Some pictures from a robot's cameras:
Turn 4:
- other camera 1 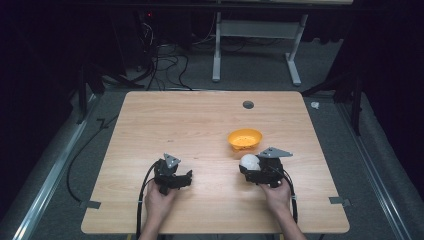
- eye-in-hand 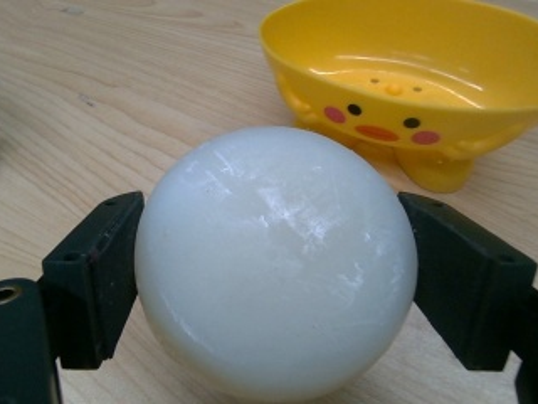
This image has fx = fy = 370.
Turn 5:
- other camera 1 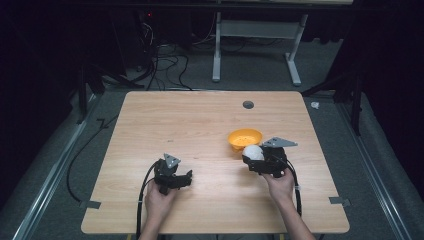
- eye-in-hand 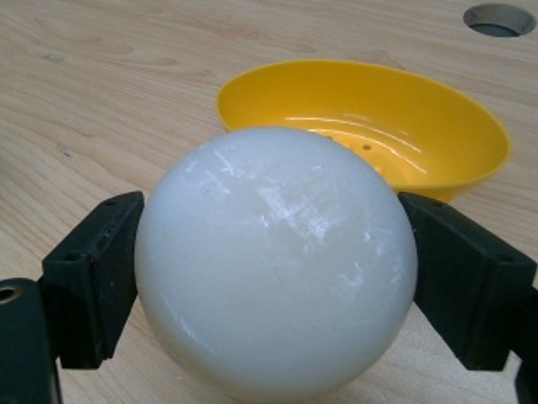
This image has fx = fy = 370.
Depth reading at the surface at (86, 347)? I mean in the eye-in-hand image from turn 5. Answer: 6.8 cm
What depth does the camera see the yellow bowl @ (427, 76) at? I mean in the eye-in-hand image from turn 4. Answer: 18.3 cm
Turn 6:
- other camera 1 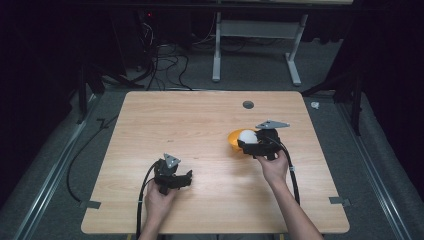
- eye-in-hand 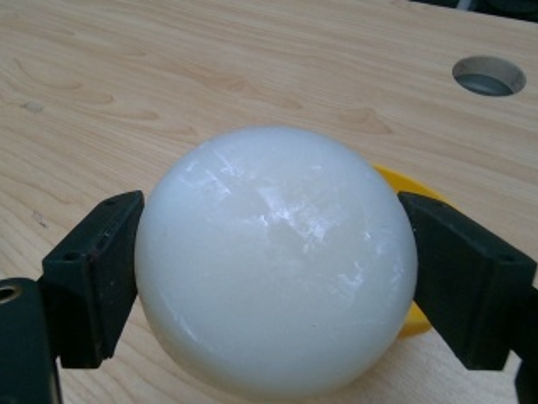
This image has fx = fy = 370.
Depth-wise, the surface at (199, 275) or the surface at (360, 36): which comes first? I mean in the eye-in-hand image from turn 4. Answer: the surface at (199, 275)
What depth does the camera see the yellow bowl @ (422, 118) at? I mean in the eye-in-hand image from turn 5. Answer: 18.3 cm
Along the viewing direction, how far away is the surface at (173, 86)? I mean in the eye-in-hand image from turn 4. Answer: 23.1 cm
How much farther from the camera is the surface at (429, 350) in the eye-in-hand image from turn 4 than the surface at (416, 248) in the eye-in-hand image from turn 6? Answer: 4.5 cm
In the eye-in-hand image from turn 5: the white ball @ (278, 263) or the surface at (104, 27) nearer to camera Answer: the white ball @ (278, 263)
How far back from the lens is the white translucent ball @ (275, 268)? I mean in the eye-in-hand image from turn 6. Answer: 7.6 cm
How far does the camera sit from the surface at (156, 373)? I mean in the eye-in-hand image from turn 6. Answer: 17.5 cm
